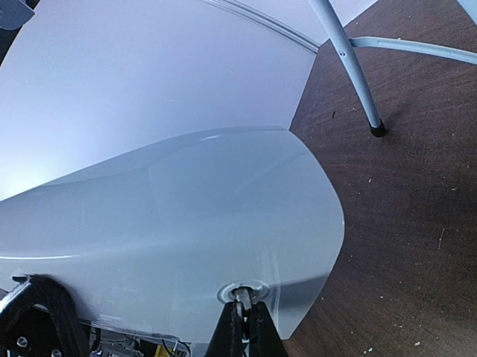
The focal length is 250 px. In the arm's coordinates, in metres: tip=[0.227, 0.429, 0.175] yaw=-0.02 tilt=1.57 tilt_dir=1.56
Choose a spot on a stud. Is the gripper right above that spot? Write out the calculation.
Stud: at (241, 291)
Where the gripper would land: (246, 311)
Gap right in the image ≈ 0.012 m
Gap up in the image ≈ -0.001 m
Image right, in the arm's axes = (cos(yaw), sin(yaw)) = (cos(-0.02), sin(-0.02)) = (1.000, -0.020)
Image up, in the arm's axes = (-sin(yaw), cos(yaw)) = (0.020, 1.000)
Move = gap right * image right + gap up * image up = 0.012 * (1.000, -0.020) + (-0.001) * (0.020, 1.000) = (0.012, -0.001) m
New position = tip + move = (0.227, 0.429) + (0.012, -0.001) = (0.239, 0.428) m
Length of the move = sqrt(0.012^2 + (-0.001)^2) = 0.012 m
Lined up (within 0.02 m)? 0.012 < 0.02, so yes
